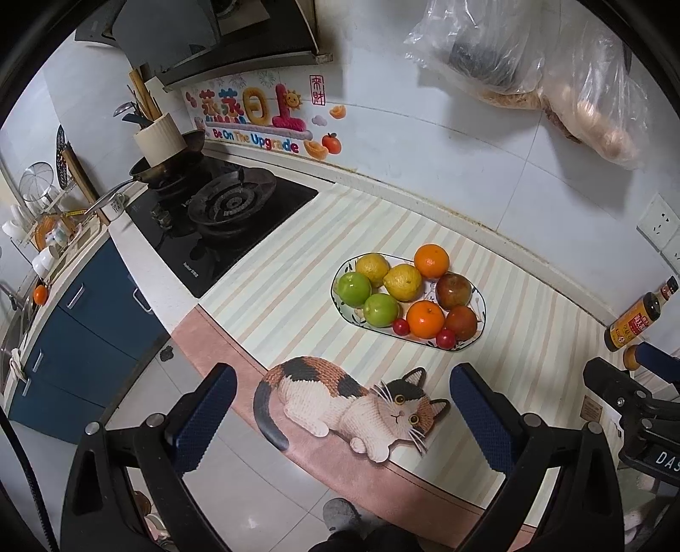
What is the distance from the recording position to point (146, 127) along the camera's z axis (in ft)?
1.79

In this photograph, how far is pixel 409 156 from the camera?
0.49m

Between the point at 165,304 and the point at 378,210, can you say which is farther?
the point at 378,210

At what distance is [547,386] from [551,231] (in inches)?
11.89

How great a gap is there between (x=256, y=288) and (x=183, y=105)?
1013mm

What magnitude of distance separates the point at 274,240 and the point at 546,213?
1.898 feet

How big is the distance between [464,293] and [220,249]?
517 mm

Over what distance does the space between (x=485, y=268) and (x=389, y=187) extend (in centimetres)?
29.5

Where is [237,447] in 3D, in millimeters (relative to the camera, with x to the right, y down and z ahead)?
(-477, 730, 968)

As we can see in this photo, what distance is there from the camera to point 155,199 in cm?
73.2

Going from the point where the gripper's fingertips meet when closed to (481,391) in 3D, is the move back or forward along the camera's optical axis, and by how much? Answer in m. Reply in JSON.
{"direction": "back", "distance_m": 0.046}

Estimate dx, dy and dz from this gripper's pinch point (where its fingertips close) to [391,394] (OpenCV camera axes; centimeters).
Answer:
(7.6, 12.7, 24.1)

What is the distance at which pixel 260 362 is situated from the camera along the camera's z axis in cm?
41.0

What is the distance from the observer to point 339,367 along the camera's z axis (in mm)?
401

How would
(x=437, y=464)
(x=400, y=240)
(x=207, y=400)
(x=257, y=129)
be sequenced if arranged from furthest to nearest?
(x=257, y=129) > (x=400, y=240) > (x=437, y=464) > (x=207, y=400)

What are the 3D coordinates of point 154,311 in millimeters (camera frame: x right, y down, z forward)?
(-421, 51, 478)

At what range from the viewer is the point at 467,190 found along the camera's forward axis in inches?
18.41

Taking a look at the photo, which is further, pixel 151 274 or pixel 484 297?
pixel 151 274

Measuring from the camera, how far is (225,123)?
29.85 inches

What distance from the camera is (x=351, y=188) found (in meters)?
0.66

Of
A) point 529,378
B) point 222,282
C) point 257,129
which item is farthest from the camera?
point 257,129

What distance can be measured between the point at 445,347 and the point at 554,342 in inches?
10.62

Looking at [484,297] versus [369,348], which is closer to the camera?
[369,348]

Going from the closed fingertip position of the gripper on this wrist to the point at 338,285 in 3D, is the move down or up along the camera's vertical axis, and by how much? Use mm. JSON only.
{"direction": "up", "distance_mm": 39}

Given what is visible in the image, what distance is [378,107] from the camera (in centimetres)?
44.3

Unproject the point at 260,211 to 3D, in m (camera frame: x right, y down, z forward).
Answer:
(-0.205, -0.194, 0.619)

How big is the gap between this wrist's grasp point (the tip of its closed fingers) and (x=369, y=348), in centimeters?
29.6
